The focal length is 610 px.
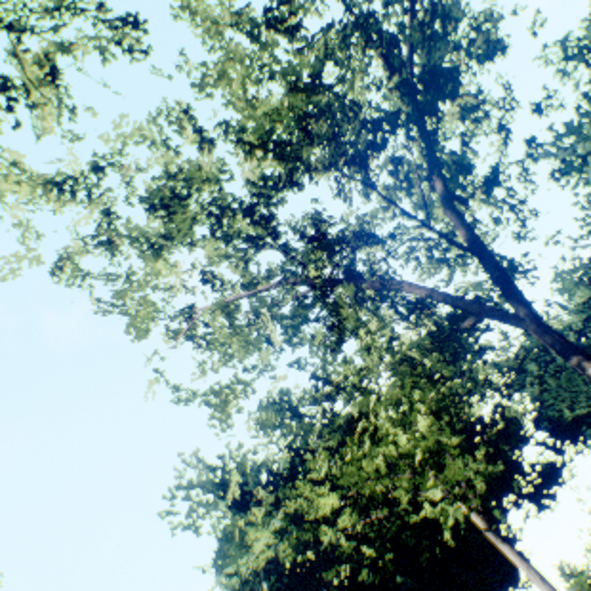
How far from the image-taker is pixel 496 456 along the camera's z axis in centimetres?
4972

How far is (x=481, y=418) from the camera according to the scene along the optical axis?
52.6 metres

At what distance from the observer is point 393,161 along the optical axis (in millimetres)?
19944

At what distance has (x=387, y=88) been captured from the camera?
18.8 meters

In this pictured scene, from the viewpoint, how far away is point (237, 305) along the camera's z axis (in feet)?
72.9

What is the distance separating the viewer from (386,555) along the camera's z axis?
35.4 meters

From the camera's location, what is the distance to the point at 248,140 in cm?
1816

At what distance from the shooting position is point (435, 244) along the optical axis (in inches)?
965

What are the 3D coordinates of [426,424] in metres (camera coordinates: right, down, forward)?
(5.89, 5.71, 26.62)

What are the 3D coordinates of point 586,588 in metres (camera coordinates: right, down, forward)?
(35.90, 35.90, 72.45)

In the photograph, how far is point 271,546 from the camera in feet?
130

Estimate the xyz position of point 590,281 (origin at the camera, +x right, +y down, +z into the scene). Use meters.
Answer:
(26.85, -1.26, 53.66)
